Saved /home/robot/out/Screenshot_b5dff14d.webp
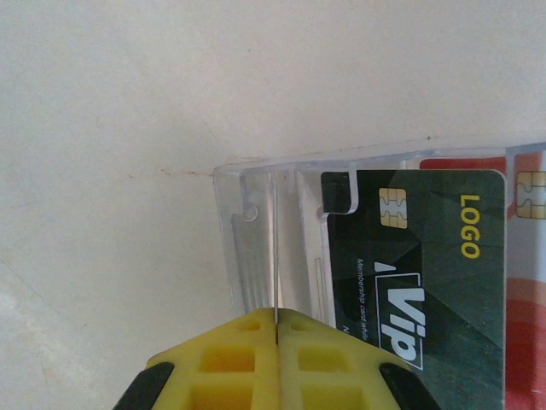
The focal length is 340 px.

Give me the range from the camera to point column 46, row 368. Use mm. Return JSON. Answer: {"result_mm": 123}
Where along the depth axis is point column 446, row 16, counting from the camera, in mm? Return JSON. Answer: {"result_mm": 140}
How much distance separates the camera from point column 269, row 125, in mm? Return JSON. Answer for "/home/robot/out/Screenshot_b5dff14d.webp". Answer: {"result_mm": 129}
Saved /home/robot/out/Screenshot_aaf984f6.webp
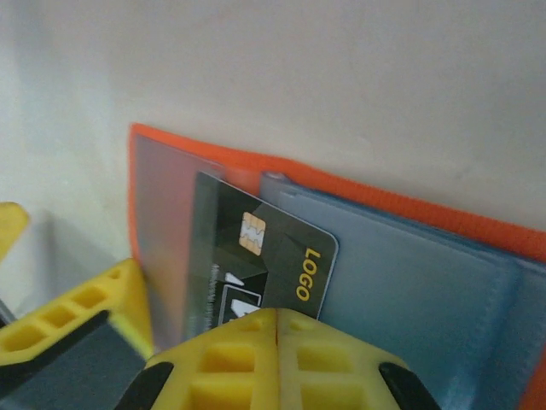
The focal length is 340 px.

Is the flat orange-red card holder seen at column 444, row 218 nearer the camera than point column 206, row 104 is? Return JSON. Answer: {"result": true}
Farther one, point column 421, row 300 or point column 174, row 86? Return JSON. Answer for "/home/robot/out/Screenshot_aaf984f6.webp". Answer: {"result": "point column 174, row 86"}
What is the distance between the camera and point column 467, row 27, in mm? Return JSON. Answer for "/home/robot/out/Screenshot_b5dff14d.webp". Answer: {"result_mm": 144}
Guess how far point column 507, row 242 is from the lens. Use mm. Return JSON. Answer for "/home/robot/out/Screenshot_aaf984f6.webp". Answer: {"result_mm": 70}
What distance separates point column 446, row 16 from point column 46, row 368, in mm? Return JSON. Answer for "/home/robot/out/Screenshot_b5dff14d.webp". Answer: {"result_mm": 212}
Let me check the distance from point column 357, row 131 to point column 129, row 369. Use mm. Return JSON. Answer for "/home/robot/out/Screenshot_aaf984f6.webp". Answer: {"result_mm": 119}
